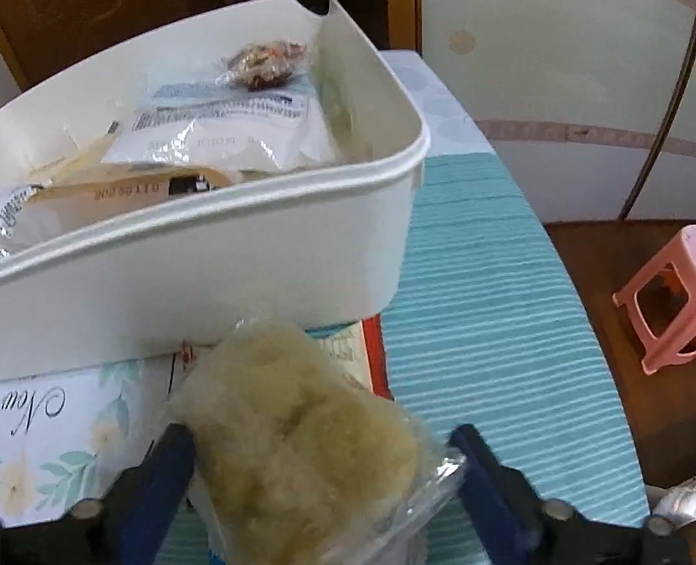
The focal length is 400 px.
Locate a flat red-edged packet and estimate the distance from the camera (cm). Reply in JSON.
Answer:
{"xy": [375, 356], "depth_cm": 14.4}

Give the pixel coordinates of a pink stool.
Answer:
(686, 292)

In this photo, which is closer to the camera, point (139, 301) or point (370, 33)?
point (139, 301)

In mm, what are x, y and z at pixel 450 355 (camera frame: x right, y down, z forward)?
(43, 30, 157)

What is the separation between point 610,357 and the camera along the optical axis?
0.83m

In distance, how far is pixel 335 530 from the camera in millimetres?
68

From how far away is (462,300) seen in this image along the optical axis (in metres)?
0.17

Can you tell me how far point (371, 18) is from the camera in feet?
2.26

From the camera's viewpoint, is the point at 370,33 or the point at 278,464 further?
the point at 370,33

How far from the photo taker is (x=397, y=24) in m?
0.58

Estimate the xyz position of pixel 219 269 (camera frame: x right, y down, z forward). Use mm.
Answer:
(-39, -4, 117)

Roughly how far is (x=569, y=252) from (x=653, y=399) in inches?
19.04

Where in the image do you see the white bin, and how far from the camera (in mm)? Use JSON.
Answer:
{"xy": [166, 279], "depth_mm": 116}

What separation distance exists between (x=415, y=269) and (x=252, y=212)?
0.10 meters

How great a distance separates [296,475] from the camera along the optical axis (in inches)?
3.04

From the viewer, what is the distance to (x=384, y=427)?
0.262ft

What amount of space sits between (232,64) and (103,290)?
0.620 feet

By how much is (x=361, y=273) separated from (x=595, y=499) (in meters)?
0.13

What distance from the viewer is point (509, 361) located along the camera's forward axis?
6.06 inches

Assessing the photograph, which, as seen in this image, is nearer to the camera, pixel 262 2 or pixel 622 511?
pixel 622 511
